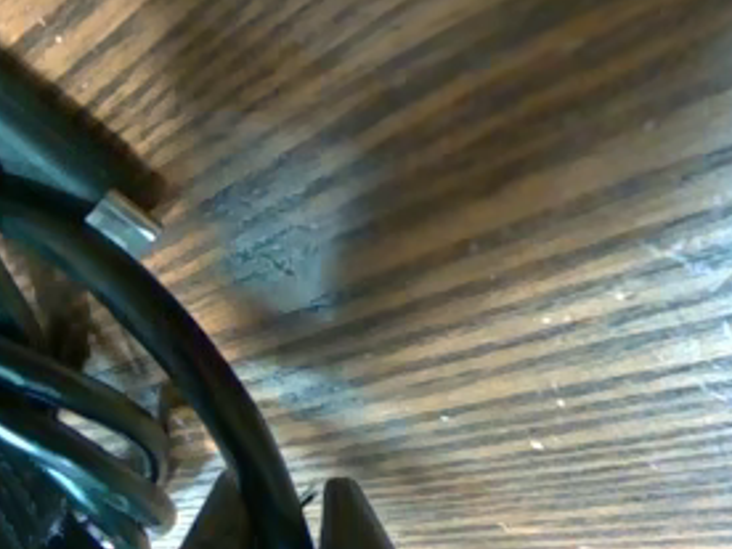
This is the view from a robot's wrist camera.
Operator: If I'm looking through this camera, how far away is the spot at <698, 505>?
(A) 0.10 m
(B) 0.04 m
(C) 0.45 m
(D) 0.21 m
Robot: (A)
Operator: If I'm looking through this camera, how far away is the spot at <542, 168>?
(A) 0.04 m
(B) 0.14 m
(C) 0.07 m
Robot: (C)
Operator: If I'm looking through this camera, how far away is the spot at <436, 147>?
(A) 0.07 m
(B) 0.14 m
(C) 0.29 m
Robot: (A)
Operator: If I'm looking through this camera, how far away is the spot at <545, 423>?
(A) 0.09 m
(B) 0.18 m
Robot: (A)
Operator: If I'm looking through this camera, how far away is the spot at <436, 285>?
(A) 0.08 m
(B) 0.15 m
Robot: (A)
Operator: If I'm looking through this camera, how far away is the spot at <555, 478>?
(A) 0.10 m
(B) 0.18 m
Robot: (A)
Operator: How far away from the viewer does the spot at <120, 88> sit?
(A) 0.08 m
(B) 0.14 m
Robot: (A)
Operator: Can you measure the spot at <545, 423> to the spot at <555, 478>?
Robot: 0.01 m
